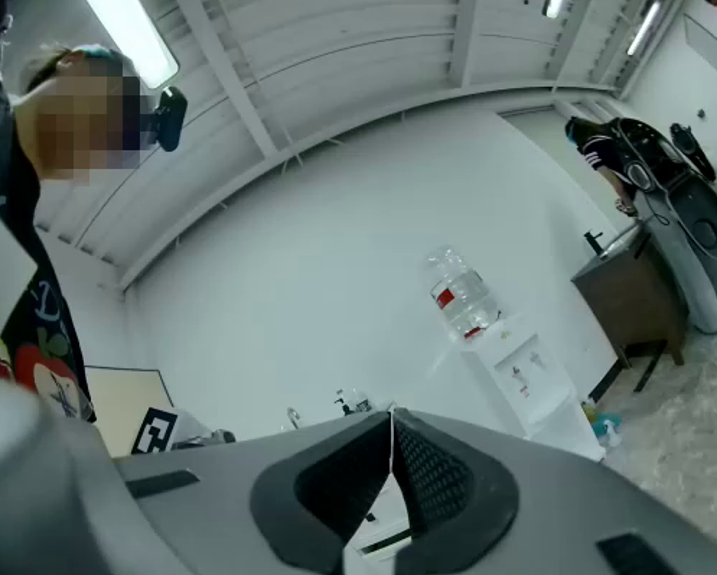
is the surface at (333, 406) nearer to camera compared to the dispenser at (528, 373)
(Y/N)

N.

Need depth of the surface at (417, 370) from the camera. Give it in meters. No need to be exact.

Depth: 1.07 m.

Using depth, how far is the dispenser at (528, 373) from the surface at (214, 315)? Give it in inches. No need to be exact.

73 in or so.

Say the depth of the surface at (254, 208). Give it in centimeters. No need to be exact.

The depth is 166 cm.

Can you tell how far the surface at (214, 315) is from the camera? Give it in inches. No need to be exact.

Estimated at 56 in.

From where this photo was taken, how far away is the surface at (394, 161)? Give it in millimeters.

Its depth is about 1579 mm.

